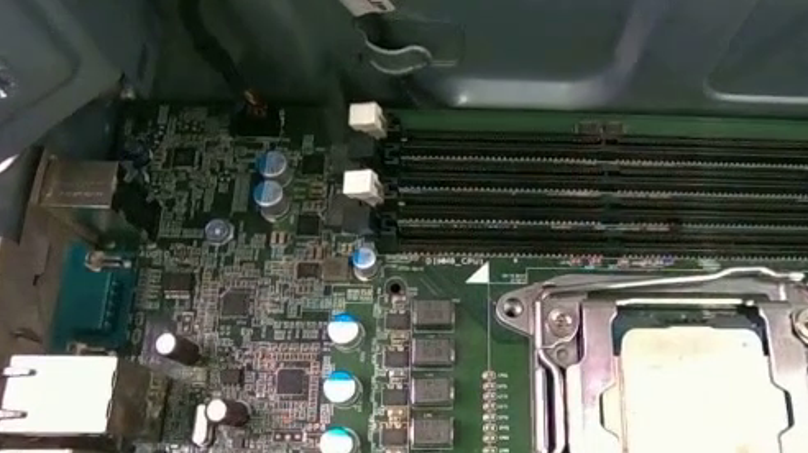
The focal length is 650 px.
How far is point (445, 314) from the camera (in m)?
0.173
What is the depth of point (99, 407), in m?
0.139
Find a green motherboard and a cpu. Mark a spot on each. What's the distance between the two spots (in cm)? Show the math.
Green motherboard: at (247, 355), depth ≈ 17.4 cm
Cpu: at (702, 412), depth ≈ 16.9 cm
Difference across the image ≈ 12.1 cm
Depth difference = 17.4 − 16.9 = 0.5 cm
Total distance = √(difference across the image² + depth difference²) = √(12.1² + 0.5²) = 12.1 cm
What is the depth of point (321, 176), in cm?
19.1
